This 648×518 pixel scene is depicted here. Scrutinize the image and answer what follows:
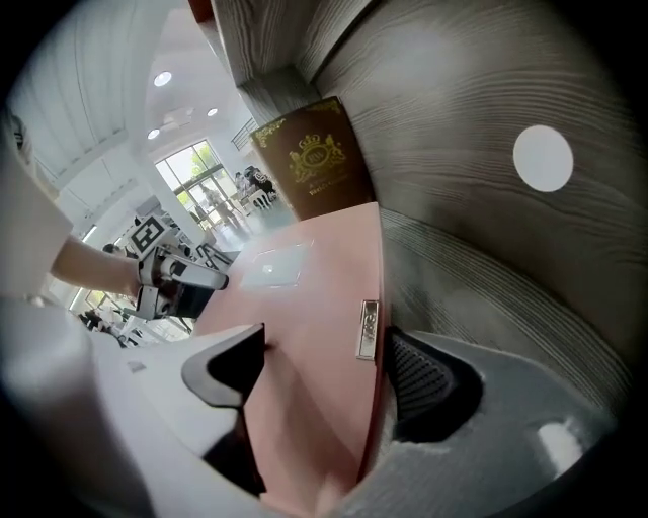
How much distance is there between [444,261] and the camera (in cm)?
16.1

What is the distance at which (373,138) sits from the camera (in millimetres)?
191

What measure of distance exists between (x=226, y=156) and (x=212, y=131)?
4.460 feet

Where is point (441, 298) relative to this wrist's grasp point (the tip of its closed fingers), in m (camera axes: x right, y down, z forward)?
(0.134, -0.005, 0.030)

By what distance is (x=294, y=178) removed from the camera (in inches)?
9.33

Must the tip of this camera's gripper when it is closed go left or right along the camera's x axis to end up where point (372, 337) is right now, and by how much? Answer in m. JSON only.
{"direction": "right", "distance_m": 0.032}

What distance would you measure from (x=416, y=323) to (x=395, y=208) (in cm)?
20.0

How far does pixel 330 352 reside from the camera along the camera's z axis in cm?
7.7

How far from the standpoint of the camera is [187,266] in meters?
0.17

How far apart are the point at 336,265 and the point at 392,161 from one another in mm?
190

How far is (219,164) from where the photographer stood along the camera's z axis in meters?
5.48

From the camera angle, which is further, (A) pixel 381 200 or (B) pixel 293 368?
(A) pixel 381 200

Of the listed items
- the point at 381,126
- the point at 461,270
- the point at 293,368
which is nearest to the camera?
the point at 293,368

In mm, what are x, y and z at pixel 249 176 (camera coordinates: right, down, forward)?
(-2034, -2148, 3686)

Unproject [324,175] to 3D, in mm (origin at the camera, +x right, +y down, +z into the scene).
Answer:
(1, -138, 248)

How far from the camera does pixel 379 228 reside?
11.7cm

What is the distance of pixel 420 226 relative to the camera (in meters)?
0.21

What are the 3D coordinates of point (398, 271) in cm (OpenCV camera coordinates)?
(9.9, 2.3, 18.9)

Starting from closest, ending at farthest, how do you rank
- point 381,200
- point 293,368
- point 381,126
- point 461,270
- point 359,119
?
point 293,368 < point 461,270 < point 381,126 < point 359,119 < point 381,200

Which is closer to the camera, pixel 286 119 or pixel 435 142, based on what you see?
pixel 435 142

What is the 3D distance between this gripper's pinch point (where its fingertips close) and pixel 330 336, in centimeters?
2.7

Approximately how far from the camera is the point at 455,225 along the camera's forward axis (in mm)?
158

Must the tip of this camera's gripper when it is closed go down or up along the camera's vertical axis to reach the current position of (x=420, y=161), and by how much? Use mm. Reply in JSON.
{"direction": "up", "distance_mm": 167}

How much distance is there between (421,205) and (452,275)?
0.11 metres

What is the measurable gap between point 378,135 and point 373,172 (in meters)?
0.07

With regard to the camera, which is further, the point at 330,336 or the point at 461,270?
the point at 461,270

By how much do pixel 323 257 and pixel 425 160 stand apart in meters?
0.17
